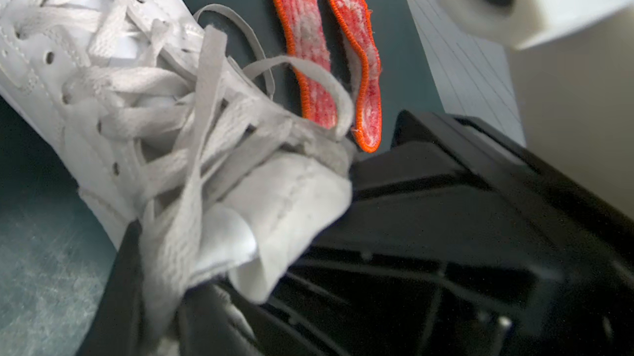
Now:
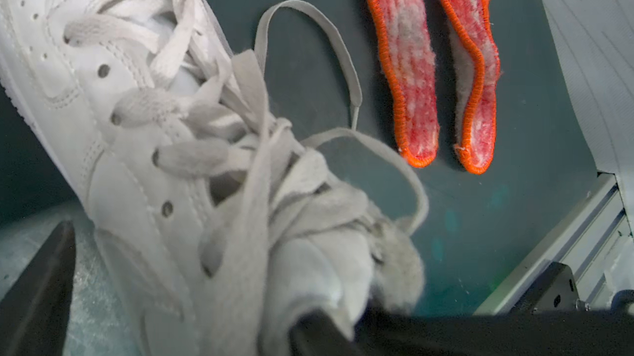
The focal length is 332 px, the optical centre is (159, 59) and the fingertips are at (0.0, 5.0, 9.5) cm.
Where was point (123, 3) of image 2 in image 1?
out of view
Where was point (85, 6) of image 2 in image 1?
[28, 1]
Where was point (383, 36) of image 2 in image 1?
[290, 37]
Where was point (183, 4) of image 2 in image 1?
out of view
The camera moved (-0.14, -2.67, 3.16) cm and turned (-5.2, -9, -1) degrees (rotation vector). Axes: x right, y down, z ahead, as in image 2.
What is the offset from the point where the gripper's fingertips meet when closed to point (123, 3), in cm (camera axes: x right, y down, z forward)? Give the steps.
In image 1: out of view, so can't triangulate
Depth ≈ 12.3 cm
Right of the camera ≈ -1.3 cm
Down from the camera ≈ -1.9 cm
From the fingertips = (right, down, depth) - fingertips = (-1.3, -1.9, 12.3) - (0.0, 5.0, 9.5) = (-1.3, -6.9, 2.8) cm
Between the fingers? no
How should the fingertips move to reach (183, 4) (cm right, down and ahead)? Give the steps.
In image 1: out of view, so can't triangulate
Depth ≈ 12.5 cm
Right of the camera = (x - centre x) × depth / focal length = (183 - 159) × 12.5 / 332 = 0.9 cm
Down from the camera = (y - centre y) × depth / focal length = (4 - 59) × 12.5 / 332 = -2.1 cm
From the fingertips = (right, down, depth) - fingertips = (0.9, -2.1, 12.5) - (0.0, 5.0, 9.5) = (0.9, -7.1, 3.0) cm
Between the fingers? no
